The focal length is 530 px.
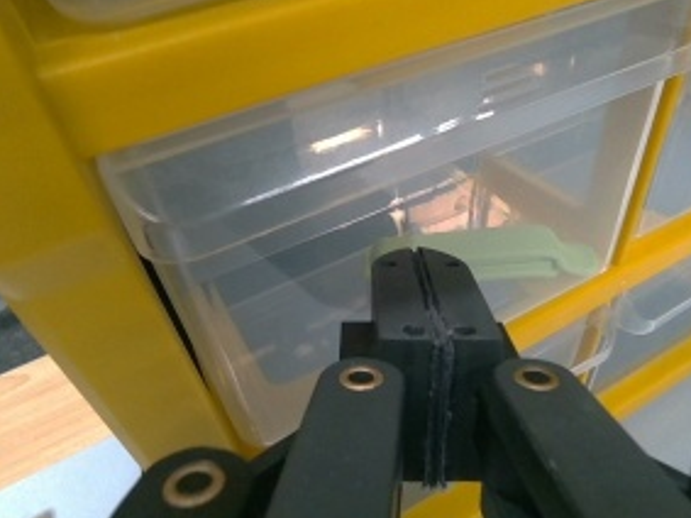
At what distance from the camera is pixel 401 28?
0.076m

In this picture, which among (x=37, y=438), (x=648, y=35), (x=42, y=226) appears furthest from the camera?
(x=37, y=438)

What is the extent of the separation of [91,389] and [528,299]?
10.6 centimetres

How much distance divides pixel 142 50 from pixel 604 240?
13.0 cm

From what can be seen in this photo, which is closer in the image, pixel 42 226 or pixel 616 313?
pixel 42 226

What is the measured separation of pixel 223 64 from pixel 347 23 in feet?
0.059

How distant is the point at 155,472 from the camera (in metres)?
0.061

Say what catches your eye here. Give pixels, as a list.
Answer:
- clear drawer [379,250]

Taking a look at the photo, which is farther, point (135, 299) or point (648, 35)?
point (648, 35)

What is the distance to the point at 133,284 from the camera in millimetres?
77

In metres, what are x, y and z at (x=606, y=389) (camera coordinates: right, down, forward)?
(0.115, 0.057, 0.228)

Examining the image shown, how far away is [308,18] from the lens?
69 millimetres

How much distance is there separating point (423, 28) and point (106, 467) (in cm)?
26.5

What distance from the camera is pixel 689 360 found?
23.6 centimetres

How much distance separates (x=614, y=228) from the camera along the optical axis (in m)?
0.144

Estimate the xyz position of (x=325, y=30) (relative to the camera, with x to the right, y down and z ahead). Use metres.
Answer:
(-0.003, -0.030, 0.071)

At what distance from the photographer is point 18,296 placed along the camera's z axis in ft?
0.224

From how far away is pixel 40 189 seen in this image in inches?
2.43
